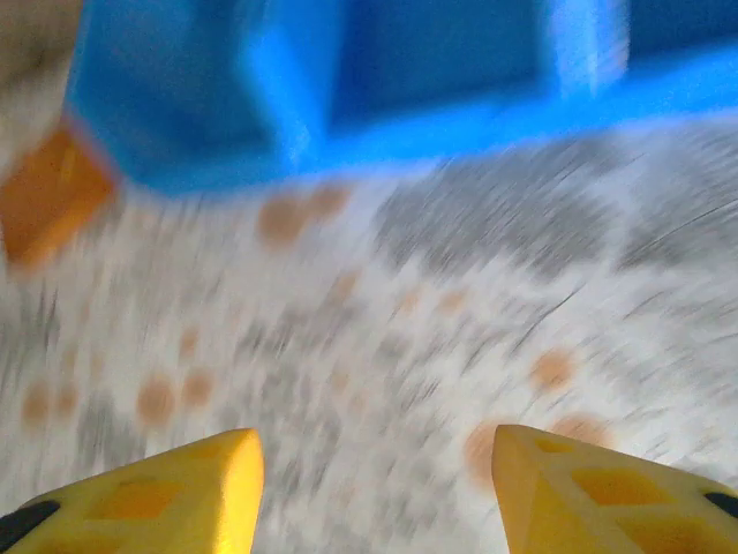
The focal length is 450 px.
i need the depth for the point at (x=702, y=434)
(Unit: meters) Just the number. 0.211
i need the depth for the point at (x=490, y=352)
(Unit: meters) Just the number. 0.258
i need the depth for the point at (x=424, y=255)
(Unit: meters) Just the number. 0.287
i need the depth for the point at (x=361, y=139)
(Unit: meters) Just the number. 0.259
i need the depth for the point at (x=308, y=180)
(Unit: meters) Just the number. 0.336
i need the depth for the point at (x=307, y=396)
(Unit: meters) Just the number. 0.298
